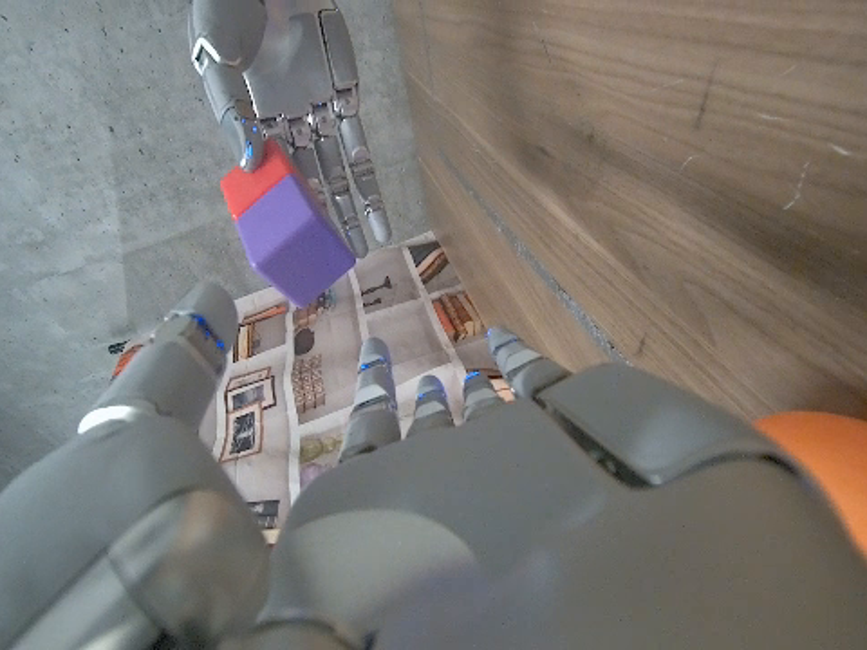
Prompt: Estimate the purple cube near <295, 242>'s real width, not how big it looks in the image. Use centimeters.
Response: About 5.5 centimeters

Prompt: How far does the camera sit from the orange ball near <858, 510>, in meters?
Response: About 0.130 meters

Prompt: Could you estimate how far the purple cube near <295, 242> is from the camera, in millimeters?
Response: About 192 millimeters

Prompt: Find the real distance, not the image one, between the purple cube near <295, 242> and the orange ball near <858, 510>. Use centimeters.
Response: About 22.7 centimeters

